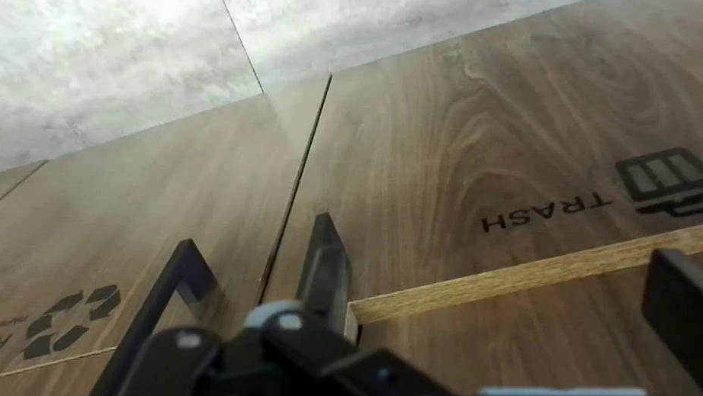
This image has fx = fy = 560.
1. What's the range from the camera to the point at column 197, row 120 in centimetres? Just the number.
81.7
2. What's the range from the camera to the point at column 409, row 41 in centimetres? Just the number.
86.4
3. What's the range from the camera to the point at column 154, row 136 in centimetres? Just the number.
81.9
